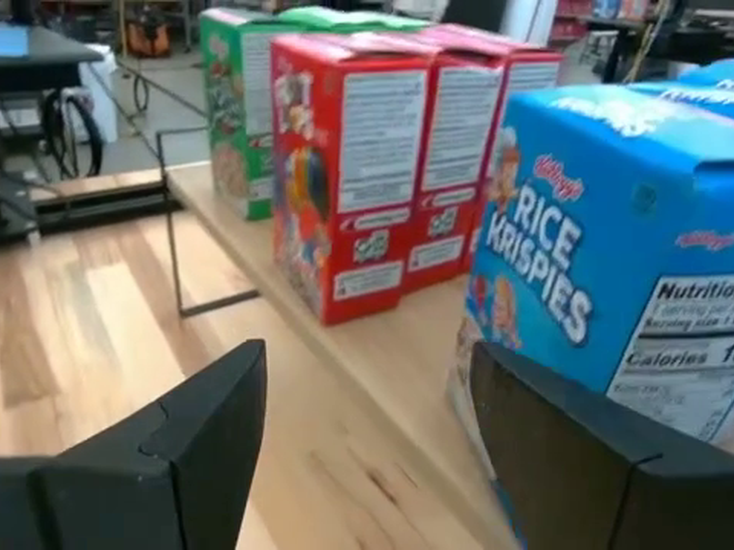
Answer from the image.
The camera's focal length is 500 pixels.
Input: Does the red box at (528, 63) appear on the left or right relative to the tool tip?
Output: The answer is right.
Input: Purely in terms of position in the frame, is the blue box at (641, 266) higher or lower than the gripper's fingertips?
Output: In the frame, the blue box at (641, 266) appears higher than the gripper's fingertips.
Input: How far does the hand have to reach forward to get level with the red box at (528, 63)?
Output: Close to 16.4 cm.
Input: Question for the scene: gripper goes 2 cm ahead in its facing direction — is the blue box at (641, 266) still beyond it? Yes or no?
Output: no
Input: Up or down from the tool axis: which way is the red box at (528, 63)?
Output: It's up in the gripper's frame.
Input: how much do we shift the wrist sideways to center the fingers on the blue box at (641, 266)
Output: 6.1 cm to the right or so.
